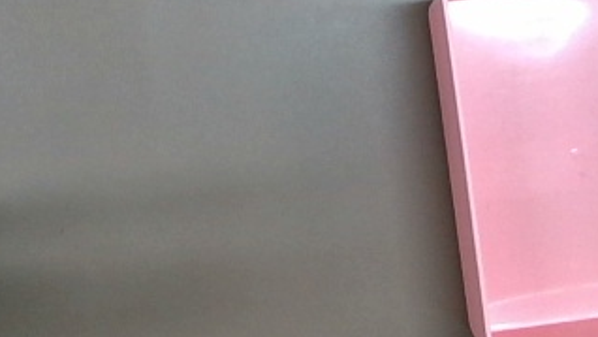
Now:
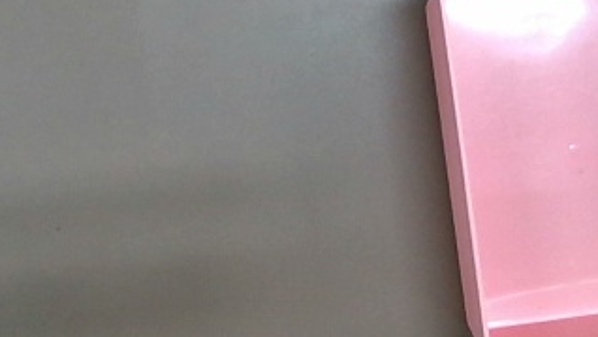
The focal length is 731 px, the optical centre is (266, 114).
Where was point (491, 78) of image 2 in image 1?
[494, 81]
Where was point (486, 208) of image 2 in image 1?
[488, 211]
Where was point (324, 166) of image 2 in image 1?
[327, 169]
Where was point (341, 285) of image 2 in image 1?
[343, 287]
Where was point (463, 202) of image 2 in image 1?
[466, 205]
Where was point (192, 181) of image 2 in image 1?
[195, 184]
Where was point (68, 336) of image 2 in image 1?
out of view
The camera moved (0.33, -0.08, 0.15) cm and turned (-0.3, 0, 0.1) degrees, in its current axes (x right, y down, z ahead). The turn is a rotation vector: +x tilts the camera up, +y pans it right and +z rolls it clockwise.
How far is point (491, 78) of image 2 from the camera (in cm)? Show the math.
Match in image 1: (494, 81)
Lens distortion: small
Without the rotation = (494, 81) rotated by (0.3, 0, -0.1) degrees = (494, 77)
Disparity in x = 494 - 491 = 3 px, too small to triangulate
Estimated depth ~ 63.4 cm
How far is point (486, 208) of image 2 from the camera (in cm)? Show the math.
Match in image 1: (488, 211)
Lens distortion: small
Without the rotation = (488, 211) rotated by (0.3, 0, -0.1) degrees = (488, 207)
Disparity in x = 488 - 486 = 2 px, too small to triangulate
Estimated depth ~ 64.1 cm
